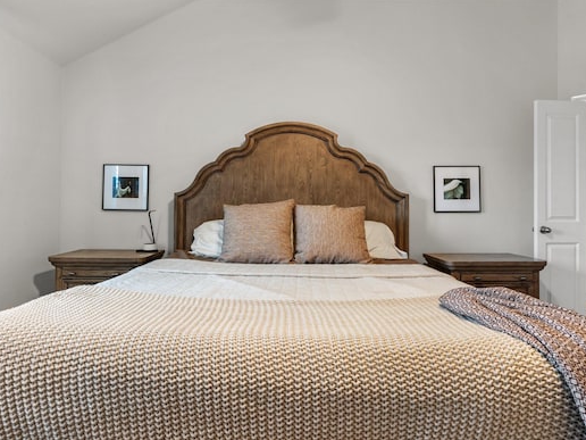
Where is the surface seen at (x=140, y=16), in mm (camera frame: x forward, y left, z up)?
(3095, 1166, 1551)

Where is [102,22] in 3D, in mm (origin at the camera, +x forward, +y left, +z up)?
(2957, 1390, 1443)

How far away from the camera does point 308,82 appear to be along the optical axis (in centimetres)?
325

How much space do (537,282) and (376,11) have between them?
92.3 inches

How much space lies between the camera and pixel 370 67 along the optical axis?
3270 millimetres

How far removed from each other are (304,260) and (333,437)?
1642 millimetres

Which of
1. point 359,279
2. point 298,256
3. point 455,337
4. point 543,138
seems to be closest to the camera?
point 455,337

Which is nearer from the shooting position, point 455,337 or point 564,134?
point 455,337

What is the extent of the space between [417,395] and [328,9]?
3109 millimetres

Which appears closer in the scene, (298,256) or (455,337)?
(455,337)

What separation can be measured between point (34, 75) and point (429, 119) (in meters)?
3.00

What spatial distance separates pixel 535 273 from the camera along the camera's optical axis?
2.80 metres

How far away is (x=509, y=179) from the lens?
3.33 metres

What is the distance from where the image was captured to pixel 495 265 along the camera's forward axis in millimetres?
2765

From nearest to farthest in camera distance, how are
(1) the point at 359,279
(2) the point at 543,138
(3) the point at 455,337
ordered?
(3) the point at 455,337 → (1) the point at 359,279 → (2) the point at 543,138

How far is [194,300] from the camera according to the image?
1515mm

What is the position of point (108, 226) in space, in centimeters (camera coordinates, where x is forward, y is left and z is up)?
(328, 148, -5)

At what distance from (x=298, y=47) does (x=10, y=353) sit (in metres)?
2.92

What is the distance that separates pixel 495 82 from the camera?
330 cm

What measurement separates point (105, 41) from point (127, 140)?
2.60 ft

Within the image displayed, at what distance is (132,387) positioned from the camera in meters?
0.95

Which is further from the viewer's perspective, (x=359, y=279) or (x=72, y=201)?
(x=72, y=201)

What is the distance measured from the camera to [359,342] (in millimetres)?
1031
